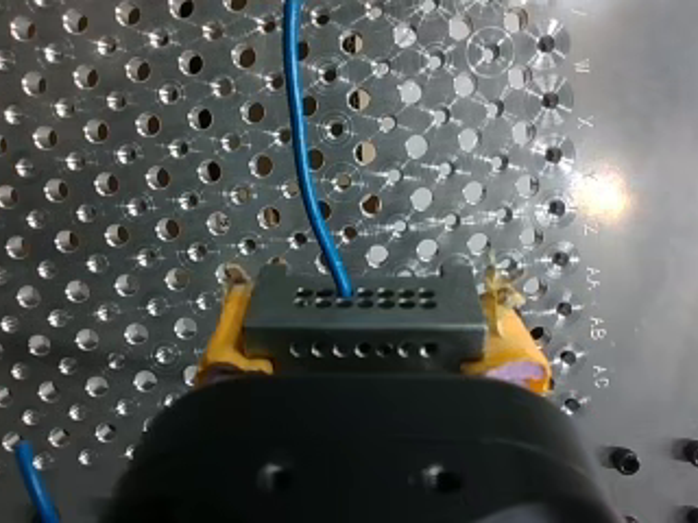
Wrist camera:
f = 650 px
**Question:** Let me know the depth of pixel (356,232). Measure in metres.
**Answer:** 0.274 m

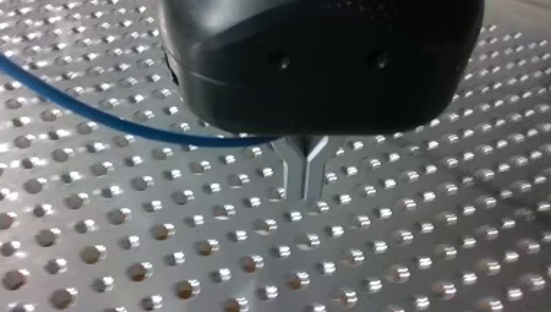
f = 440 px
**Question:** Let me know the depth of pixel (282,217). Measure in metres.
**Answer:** 0.199 m

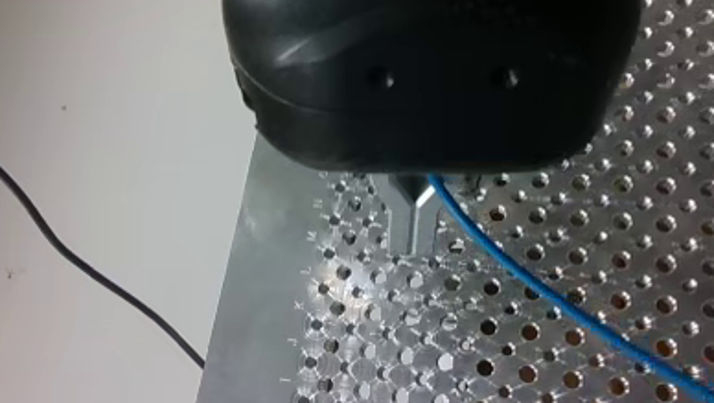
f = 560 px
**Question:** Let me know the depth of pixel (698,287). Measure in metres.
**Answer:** 0.260 m

